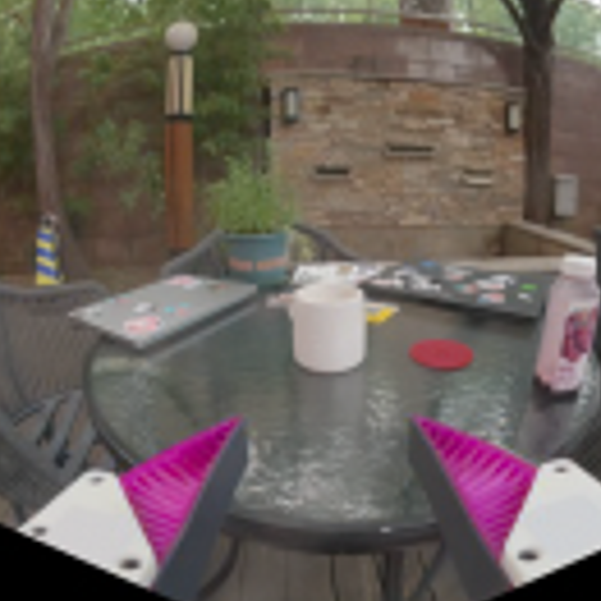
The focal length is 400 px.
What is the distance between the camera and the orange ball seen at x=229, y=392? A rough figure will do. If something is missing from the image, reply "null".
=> null
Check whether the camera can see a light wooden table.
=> No.
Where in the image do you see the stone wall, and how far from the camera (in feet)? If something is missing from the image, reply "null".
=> x=406, y=144, 11 ft
